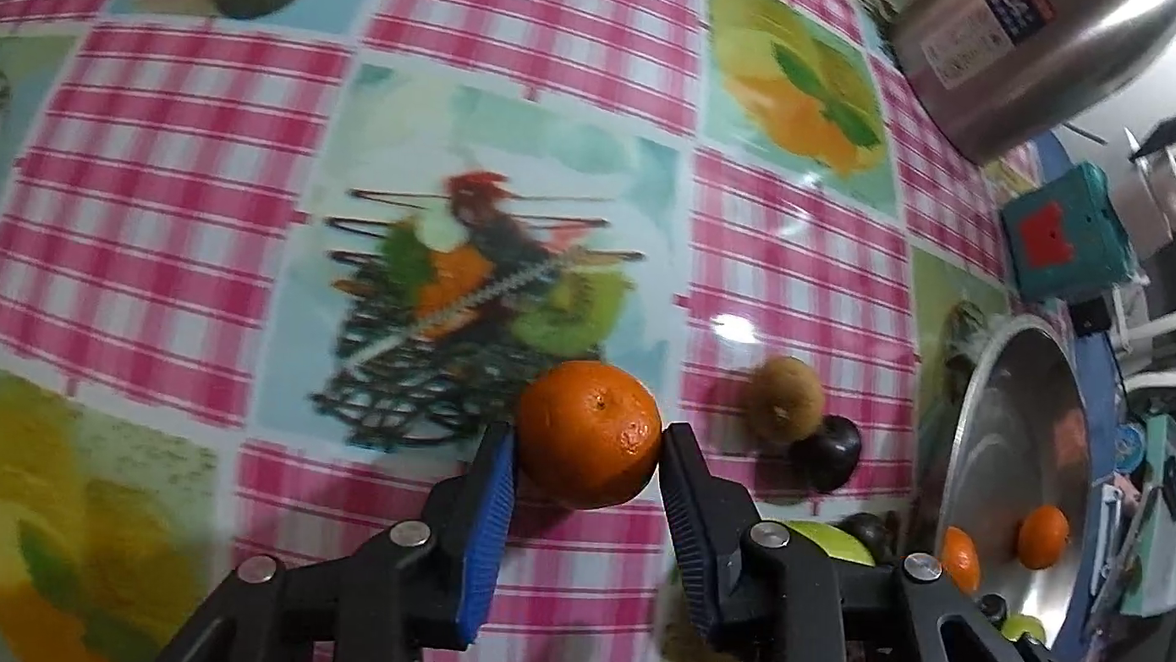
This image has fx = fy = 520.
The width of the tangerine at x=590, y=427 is 1.4 inches.
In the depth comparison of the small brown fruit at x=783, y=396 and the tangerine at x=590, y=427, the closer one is the tangerine.
